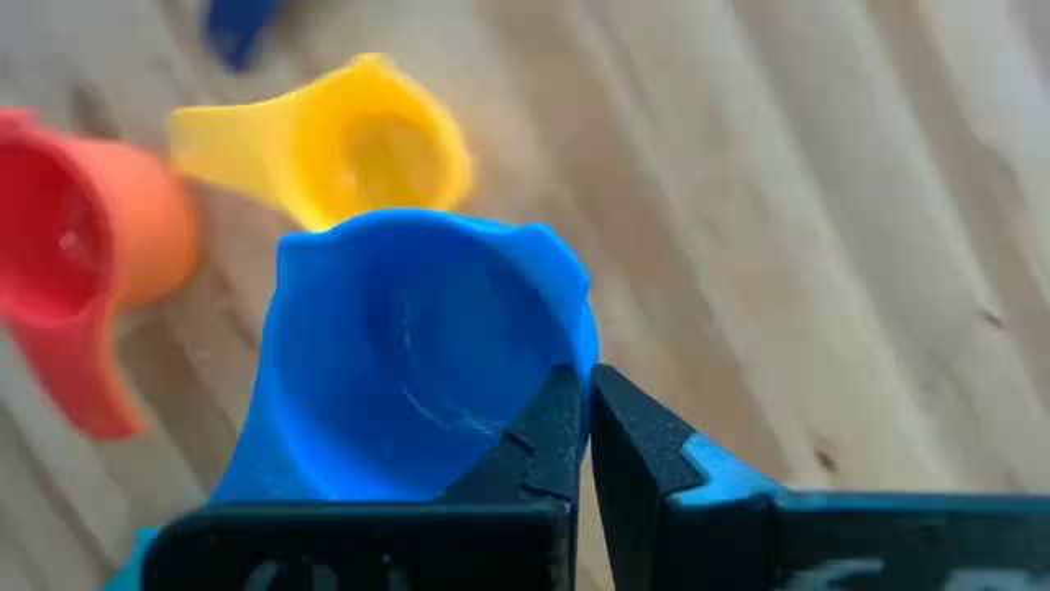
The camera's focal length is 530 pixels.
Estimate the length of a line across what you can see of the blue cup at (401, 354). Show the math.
Real size ~ 7.5 cm
Endpoints: (262, 355), (598, 353)
Size in pixels = sqrt((598 - 262)**2 + (355 - 353)**2) = 336 px
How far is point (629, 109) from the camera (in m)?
0.23
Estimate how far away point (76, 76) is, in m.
0.27
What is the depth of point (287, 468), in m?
0.12
